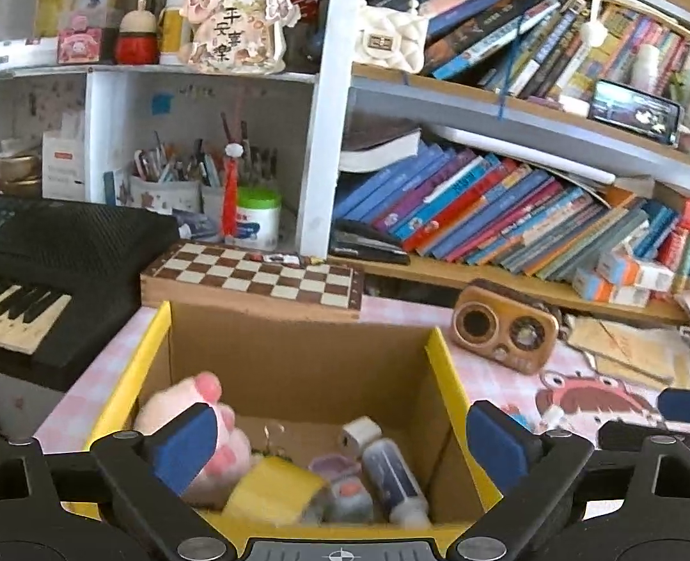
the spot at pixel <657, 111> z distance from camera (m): 0.60
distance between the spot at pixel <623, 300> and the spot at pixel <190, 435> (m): 0.82
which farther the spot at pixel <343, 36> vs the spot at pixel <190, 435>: spot at pixel <343, 36>
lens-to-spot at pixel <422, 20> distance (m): 0.59
